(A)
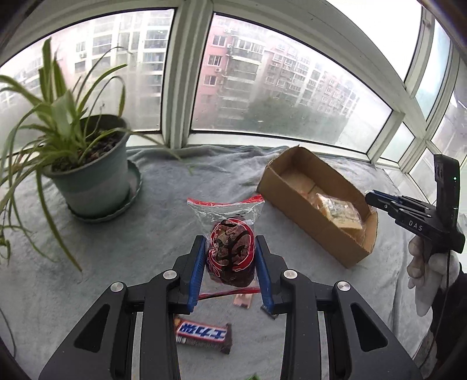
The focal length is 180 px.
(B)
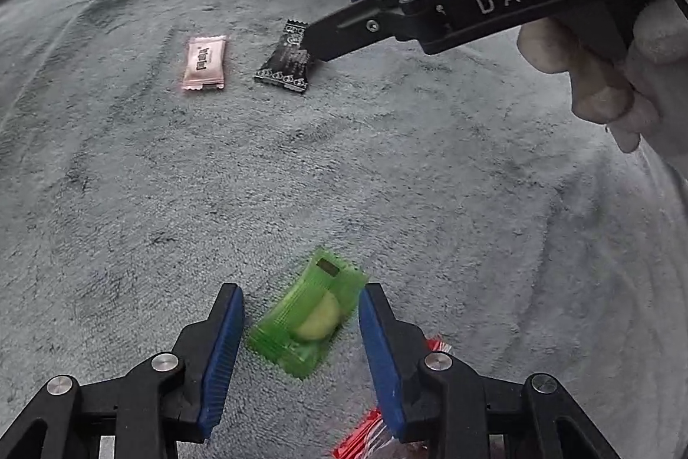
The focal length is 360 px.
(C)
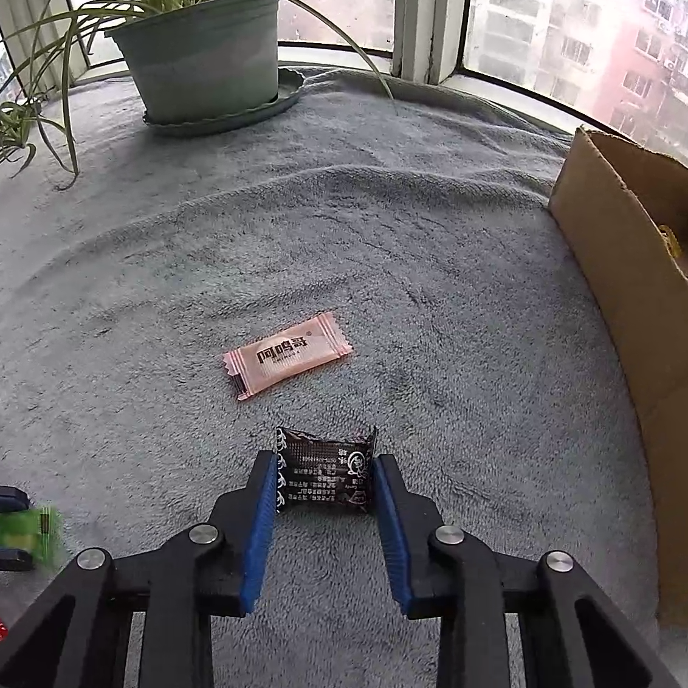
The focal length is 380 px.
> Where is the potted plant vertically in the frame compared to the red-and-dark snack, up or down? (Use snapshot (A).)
up
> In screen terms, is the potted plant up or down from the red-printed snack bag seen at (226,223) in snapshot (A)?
up
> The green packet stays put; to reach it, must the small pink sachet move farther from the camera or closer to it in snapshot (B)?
closer
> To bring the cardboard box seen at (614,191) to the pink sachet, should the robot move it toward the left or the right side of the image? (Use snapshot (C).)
left
